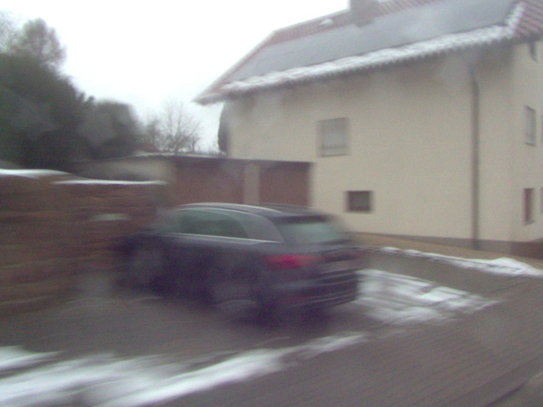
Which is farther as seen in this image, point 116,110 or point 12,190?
point 116,110

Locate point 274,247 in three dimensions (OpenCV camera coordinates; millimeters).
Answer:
(28, 493, 5446)

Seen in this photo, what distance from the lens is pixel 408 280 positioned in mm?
8851

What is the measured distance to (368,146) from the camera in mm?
16428

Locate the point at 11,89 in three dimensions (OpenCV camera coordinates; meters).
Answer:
(-5.12, -2.16, 9.05)

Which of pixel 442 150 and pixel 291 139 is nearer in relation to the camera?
pixel 442 150

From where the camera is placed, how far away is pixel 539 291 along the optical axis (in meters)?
8.48

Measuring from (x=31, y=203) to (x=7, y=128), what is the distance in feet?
9.48

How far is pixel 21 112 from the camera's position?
9.08 metres

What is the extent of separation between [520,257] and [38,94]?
1252 cm

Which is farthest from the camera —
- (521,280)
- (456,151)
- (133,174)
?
(456,151)

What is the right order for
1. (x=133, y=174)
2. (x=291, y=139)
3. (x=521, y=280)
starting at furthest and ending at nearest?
(x=291, y=139), (x=133, y=174), (x=521, y=280)

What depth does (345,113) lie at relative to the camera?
1693 centimetres

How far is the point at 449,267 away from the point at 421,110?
20.1ft

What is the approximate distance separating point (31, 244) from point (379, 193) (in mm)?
12400

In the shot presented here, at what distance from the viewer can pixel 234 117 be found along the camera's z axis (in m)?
20.3

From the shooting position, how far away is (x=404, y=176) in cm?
1566

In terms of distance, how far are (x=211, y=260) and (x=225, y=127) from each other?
14599 mm

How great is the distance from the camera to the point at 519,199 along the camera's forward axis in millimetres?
14182

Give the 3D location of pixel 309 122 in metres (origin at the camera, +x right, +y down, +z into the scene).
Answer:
(1.42, -2.95, 17.86)

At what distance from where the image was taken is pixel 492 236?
14082 mm

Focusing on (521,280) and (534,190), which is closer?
(521,280)

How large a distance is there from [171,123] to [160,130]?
2098 mm
